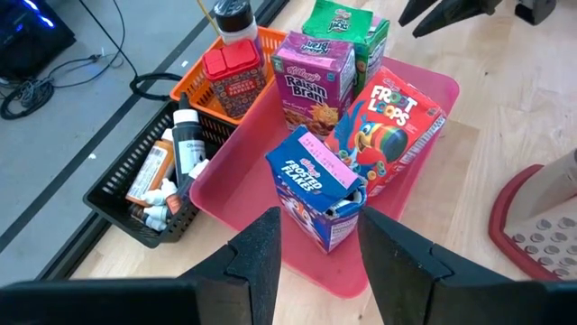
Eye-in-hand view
Quick check: how far is the point at x=177, y=234 from the blue carton @ x=321, y=184?
Answer:
0.187 m
Is the blue carton @ x=321, y=184 more than 0.5 m from where the picture was taken? Reply YES or NO.
Answer:
NO
Say the depth of the black basket @ x=135, y=195.
Answer:
0.324 m
Please tell me the depth of the red carton @ x=389, y=126 as seen from the camera.
Answer:
0.274 m
Which sits in front relative to the camera, the pink-purple carton @ x=310, y=77 or the point at x=418, y=52?
Answer:
The pink-purple carton @ x=310, y=77
Say the depth of the point at x=177, y=234.
Answer:
0.315 m
Which is nearer to the camera, would you say: the point at x=416, y=176 or the point at x=325, y=204?
Answer:
The point at x=325, y=204
